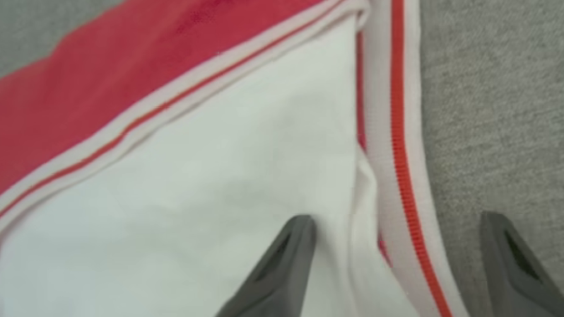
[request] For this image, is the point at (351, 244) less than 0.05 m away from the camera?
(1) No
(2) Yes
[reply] (1)
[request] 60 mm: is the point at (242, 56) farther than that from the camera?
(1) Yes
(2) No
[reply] (1)
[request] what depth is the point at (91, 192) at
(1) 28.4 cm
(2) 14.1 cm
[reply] (2)
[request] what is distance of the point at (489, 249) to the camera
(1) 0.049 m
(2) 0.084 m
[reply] (2)
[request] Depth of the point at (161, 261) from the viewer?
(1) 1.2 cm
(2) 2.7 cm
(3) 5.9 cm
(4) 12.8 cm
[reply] (4)
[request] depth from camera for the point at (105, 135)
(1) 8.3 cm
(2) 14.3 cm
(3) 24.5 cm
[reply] (2)
